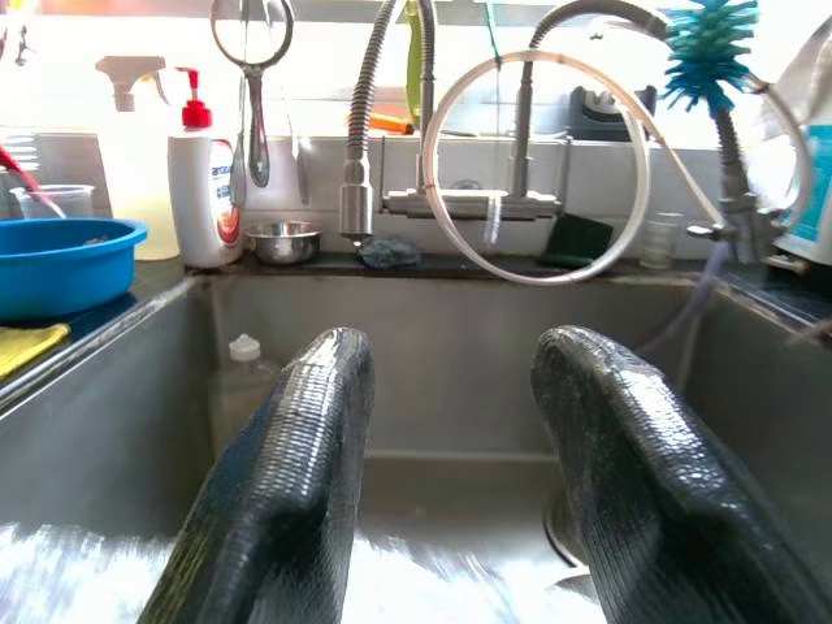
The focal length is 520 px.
Is the metal utensil at <281, 241>'s width under 5 cm?
A: Yes
B: No
B
Let me know the depth of the blue brush at <703, 35>.
A: 57.4 cm
B: 36.0 cm
B
